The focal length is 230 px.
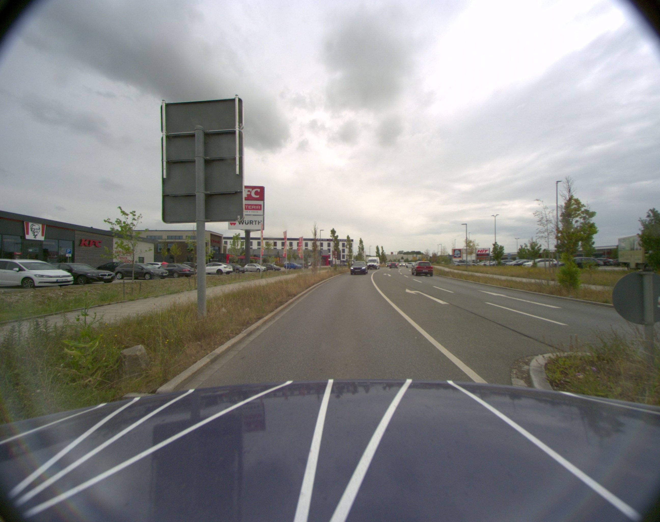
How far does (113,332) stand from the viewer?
16.2ft

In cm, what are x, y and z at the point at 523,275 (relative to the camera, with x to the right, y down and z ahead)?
(1714, 109, 2063)

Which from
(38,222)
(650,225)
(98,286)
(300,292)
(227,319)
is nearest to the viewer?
(227,319)

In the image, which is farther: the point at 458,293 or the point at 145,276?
the point at 145,276

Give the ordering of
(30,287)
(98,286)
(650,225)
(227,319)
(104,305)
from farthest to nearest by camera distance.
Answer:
(650,225), (98,286), (30,287), (104,305), (227,319)

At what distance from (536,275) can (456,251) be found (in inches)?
1561

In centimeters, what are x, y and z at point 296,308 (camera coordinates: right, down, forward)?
(-128, 165, 858)

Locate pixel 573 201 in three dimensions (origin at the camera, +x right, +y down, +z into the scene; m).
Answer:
(11.28, -2.89, 10.81)

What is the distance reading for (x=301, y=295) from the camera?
11103 mm

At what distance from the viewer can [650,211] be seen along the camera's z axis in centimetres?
1795

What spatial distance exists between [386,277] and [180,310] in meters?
18.7

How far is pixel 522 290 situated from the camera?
12674 millimetres

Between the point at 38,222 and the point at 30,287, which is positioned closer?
the point at 30,287

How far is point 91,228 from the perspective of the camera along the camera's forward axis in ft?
107

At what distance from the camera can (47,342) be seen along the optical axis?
12.6ft

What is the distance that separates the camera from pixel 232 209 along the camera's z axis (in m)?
6.52

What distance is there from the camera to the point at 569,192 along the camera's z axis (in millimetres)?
10925

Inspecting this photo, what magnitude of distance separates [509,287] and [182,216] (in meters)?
16.5

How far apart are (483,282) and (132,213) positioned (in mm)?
23090

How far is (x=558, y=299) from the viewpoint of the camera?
986cm

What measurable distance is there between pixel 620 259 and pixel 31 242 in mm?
64204

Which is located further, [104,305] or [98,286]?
[98,286]

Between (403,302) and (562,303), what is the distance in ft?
21.1
